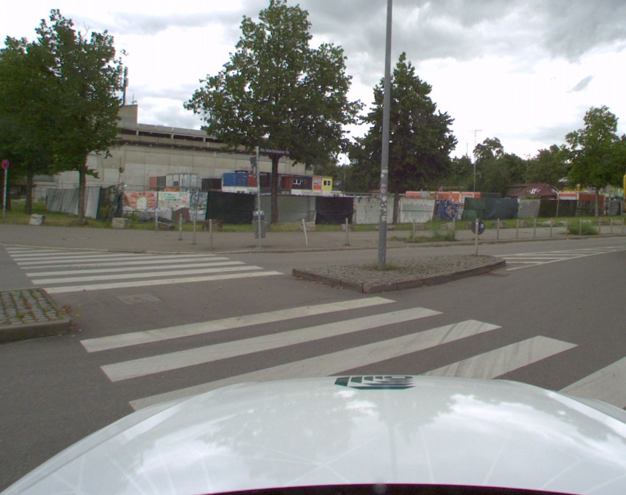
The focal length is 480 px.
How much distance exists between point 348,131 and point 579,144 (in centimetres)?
2645

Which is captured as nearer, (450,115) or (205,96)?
(205,96)

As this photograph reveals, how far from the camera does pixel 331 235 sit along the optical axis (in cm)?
2065

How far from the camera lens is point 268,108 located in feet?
68.5

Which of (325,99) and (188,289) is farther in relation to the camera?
(325,99)

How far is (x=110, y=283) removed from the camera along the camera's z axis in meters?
9.46

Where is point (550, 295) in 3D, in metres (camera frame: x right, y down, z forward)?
(4.21, 0.83, 8.09)

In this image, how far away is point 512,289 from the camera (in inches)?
344

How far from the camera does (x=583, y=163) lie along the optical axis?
38.6 metres

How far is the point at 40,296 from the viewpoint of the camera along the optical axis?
7.47m

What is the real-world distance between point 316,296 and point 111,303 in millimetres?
3105

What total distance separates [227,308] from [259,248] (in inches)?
313

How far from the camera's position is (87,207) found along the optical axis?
2937 cm

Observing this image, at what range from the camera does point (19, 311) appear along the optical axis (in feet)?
21.3

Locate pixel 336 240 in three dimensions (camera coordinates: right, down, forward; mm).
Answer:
(938, -280, 17792)

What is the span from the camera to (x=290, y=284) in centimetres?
929

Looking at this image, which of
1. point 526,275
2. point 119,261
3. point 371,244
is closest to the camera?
point 526,275

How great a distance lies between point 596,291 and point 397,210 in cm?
2076

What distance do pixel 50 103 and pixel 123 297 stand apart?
940 inches

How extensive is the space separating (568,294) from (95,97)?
2304cm

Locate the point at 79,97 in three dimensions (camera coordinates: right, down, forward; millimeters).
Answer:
(-10708, -6916, 22828)

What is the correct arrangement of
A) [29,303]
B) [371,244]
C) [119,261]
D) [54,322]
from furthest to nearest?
[371,244] > [119,261] > [29,303] > [54,322]

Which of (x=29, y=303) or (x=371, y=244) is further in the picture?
(x=371, y=244)
